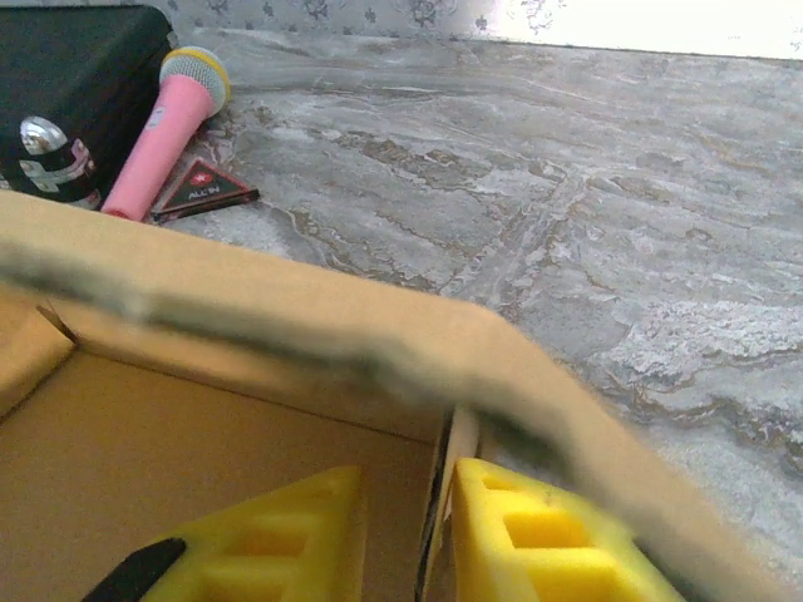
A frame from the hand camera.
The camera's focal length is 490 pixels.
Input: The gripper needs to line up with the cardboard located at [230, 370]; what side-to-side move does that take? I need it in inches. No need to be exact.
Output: Left by 3 inches.
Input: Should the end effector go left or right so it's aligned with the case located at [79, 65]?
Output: Left.
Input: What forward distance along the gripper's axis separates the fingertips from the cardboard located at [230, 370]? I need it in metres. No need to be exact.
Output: 0.10 metres.
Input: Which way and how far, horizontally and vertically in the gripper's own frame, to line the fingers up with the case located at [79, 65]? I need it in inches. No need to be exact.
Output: Left by 8 inches and up by 3 inches.
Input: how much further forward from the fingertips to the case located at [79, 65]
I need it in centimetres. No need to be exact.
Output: 29 centimetres.
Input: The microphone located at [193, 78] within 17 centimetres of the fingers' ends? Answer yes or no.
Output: No.
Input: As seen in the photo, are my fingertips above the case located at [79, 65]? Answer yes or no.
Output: No.
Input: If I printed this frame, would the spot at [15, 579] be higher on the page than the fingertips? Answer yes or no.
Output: No.
